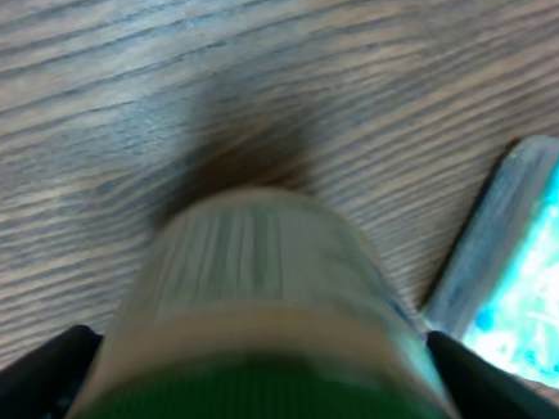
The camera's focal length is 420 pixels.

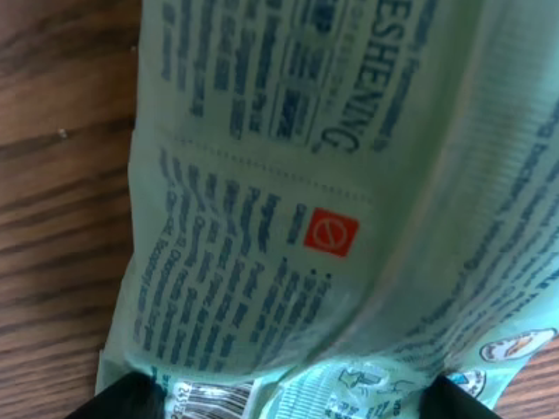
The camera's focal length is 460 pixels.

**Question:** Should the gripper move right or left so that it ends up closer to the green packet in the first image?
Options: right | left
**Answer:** right

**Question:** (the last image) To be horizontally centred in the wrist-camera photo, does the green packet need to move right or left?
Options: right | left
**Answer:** left

